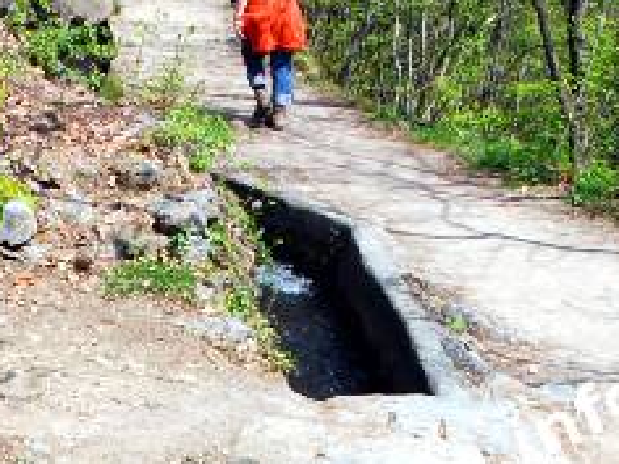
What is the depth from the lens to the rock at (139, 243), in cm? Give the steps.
Opposite edges: (113, 246), (166, 241)
Real span parallel to the image plane ≈ 39.1 cm
Span in the image = √((166 − 113)² + (246 − 241)²) = 53 px
Focal length ≈ 1250 px
Depth = focal length × real span ÷ span in the image = 1250 × 39.1 ÷ 53 = 922.2 cm
